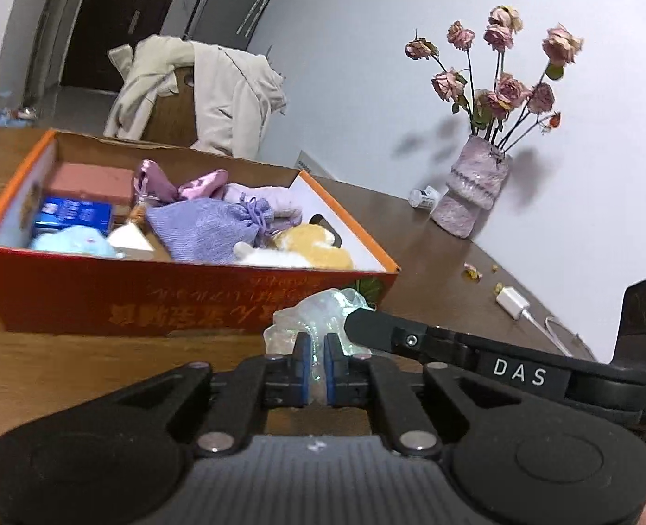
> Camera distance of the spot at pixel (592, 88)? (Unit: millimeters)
548 millimeters
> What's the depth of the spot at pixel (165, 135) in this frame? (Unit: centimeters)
95.9 centimeters
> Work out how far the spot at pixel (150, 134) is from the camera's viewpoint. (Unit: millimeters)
934 millimeters
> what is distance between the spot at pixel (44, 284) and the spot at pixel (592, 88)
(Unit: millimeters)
983 millimeters
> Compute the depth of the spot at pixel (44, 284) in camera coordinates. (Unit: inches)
6.1 inches
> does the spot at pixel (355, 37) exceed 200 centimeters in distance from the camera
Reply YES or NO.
NO
